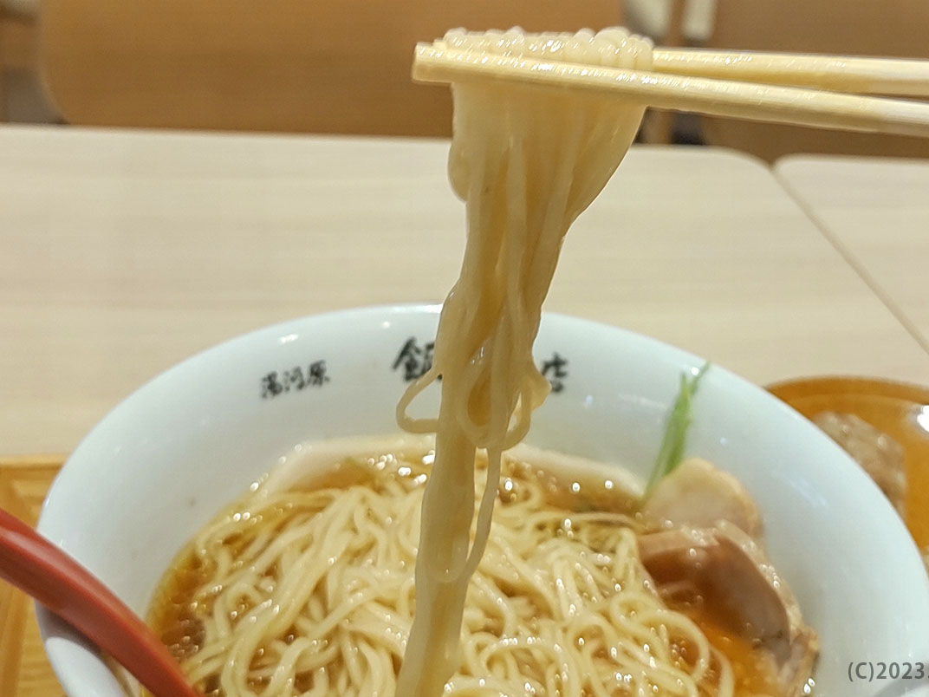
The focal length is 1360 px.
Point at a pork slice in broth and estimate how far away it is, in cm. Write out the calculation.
Position in the image: (702, 499)
Endpoints: (651, 491), (757, 508)
Span in pixels = √((757 - 651)² + (508 - 491)²) = 107 px
Real span ≈ 2.7 cm
Depth = focal length × real span / span in pixels = 1360 × 2.7 / 107 = 34.3 cm
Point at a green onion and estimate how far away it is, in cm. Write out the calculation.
Position in the image: (676, 428)
Endpoints: (645, 498), (705, 362)
Span in pixels = √((705 - 645)² + (498 - 362)²) = 149 px
Real span ≈ 3.9 cm
Depth = focal length × real span / span in pixels = 1360 × 3.9 / 149 = 35.6 cm
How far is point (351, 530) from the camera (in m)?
0.364
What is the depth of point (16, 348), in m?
0.405
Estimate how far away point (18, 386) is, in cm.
39.1
